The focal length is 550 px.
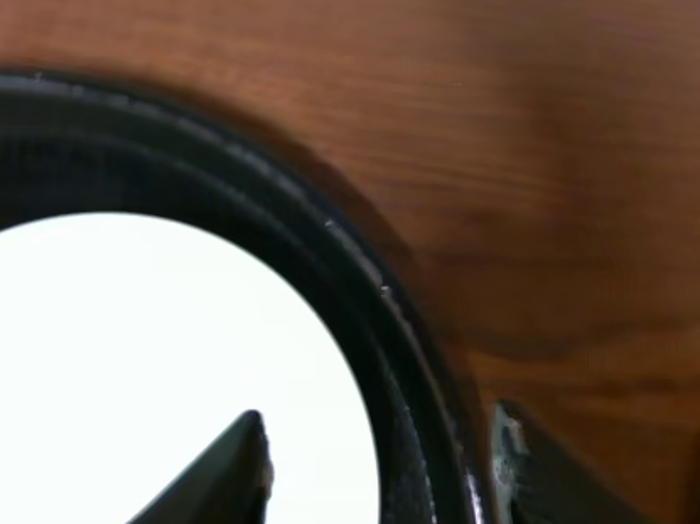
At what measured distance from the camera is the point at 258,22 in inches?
9.32

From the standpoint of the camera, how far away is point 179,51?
0.762 feet

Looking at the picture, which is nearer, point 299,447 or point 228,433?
point 228,433

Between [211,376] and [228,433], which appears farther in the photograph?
[211,376]

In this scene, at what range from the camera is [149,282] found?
0.204 metres

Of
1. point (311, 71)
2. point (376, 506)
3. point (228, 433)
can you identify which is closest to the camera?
point (228, 433)

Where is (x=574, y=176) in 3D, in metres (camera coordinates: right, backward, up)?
(0.095, -0.228, 0.036)

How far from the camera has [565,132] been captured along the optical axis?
9.14 inches

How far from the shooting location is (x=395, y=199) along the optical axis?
223mm

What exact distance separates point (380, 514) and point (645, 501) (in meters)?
0.101

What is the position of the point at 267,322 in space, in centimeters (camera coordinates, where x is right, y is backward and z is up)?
(-3.0, -20.0, -2.2)

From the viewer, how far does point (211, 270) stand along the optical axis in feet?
0.669

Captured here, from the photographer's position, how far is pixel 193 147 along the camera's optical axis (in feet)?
0.660

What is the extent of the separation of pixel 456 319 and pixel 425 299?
0.014 m

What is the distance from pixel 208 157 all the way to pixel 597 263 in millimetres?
159

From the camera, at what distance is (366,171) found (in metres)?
0.225

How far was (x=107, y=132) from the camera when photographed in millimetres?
205

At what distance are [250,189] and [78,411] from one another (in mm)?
99

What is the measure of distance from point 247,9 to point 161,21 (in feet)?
0.122

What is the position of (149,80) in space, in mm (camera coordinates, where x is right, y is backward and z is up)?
(-84, -229, 76)

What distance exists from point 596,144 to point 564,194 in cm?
2.8

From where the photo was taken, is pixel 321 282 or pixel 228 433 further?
pixel 321 282

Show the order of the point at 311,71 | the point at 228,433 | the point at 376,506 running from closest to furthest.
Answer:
the point at 228,433, the point at 376,506, the point at 311,71
